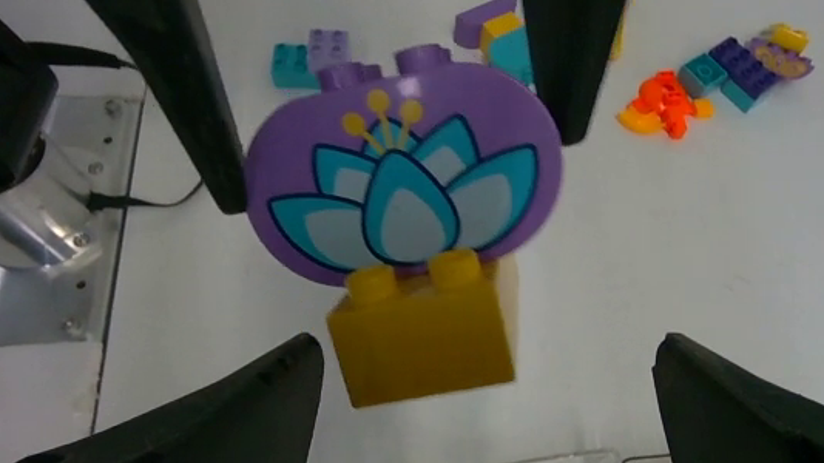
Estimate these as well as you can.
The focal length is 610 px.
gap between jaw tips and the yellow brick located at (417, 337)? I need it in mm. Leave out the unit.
40

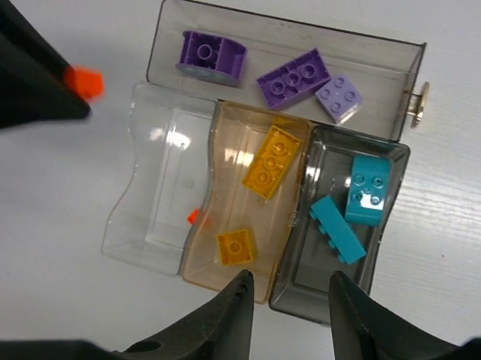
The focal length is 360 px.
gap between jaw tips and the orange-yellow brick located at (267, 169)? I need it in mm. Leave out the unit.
214

